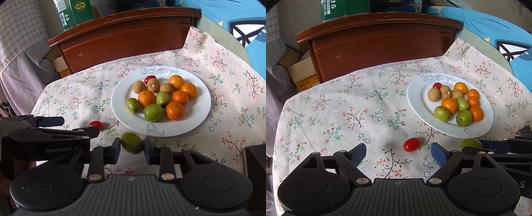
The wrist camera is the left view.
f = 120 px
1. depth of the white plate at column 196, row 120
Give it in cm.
That's 18.4 cm.
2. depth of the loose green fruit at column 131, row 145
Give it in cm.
That's 13.4 cm.
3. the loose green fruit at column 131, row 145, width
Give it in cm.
roughly 3.0 cm
